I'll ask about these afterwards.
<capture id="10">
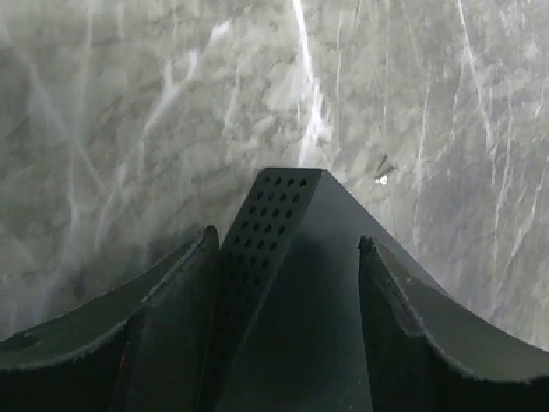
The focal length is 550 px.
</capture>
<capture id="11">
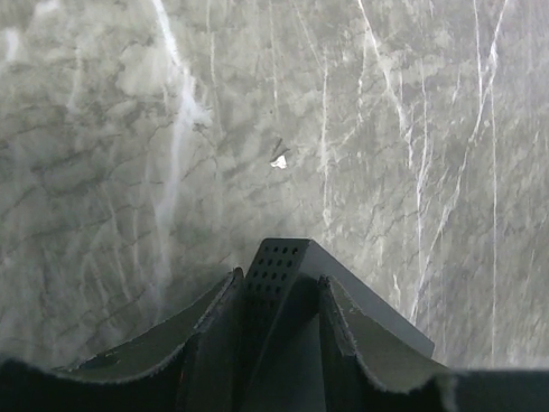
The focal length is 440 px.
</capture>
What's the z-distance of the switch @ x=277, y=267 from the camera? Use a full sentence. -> The switch @ x=277, y=267 has a depth from the camera of 5.9 inches.
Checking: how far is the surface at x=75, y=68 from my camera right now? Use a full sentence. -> The range from the camera to the surface at x=75, y=68 is 4.9 inches.
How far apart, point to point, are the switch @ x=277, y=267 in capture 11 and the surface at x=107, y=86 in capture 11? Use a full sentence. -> The switch @ x=277, y=267 in capture 11 and the surface at x=107, y=86 in capture 11 are 3.0 inches apart.
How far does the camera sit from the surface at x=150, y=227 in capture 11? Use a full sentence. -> The photo places the surface at x=150, y=227 in capture 11 at a depth of 5.4 inches.
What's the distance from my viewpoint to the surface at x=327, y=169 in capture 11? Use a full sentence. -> The distance from the camera to the surface at x=327, y=169 in capture 11 comes out to 7.6 inches.
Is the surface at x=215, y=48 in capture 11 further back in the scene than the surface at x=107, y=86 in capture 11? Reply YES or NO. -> YES
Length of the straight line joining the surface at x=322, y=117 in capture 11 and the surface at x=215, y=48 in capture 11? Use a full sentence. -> Between the surface at x=322, y=117 in capture 11 and the surface at x=215, y=48 in capture 11, the distance is 2.2 inches.
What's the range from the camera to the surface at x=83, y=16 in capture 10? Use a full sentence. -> Seen from the camera, the surface at x=83, y=16 in capture 10 lies at a depth of 5.0 inches.
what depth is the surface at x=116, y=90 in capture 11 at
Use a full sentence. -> Along the camera's viewing axis, the surface at x=116, y=90 in capture 11 is 5.2 inches out.
